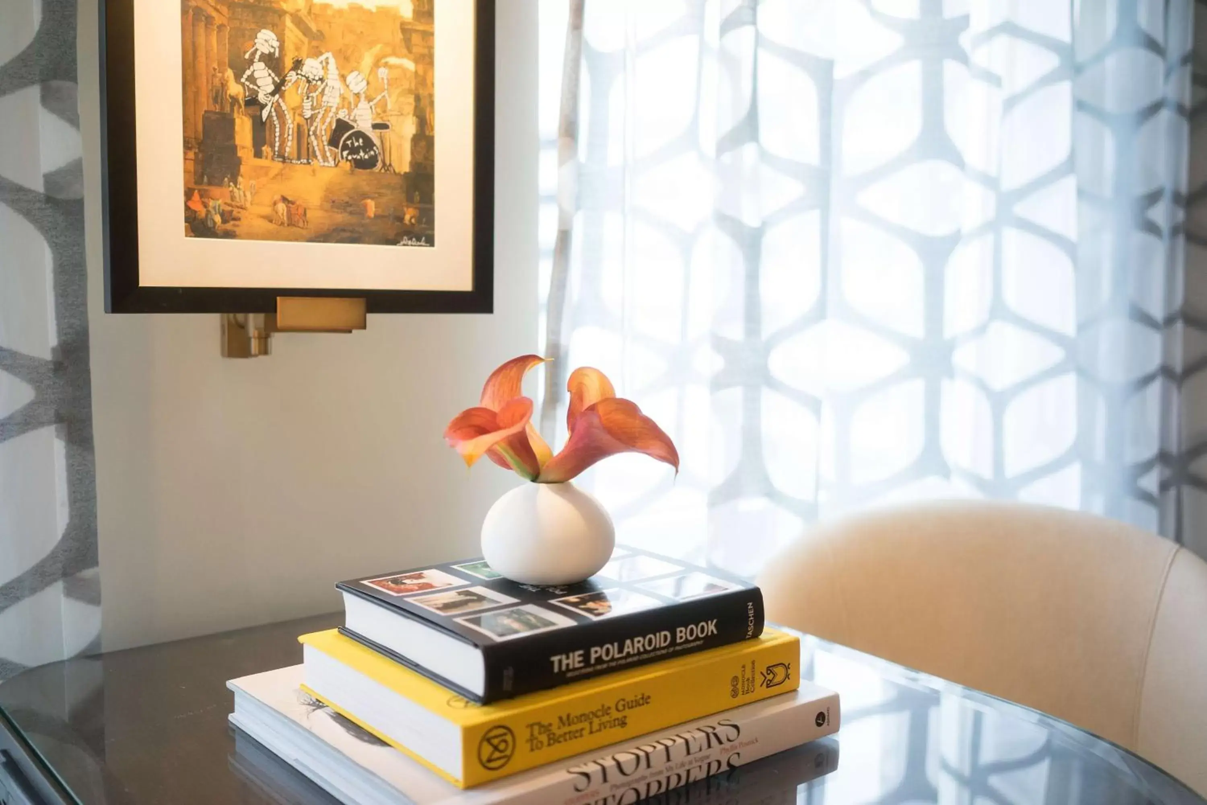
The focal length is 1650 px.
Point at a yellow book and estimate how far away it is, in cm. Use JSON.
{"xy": [541, 712], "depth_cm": 93.7}
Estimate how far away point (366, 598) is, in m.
1.016
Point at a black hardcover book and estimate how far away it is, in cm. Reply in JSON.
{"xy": [546, 621], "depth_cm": 97.2}
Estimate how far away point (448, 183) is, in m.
1.357
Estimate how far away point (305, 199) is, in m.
1.267
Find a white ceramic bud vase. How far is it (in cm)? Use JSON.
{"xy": [547, 535], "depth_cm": 103.7}
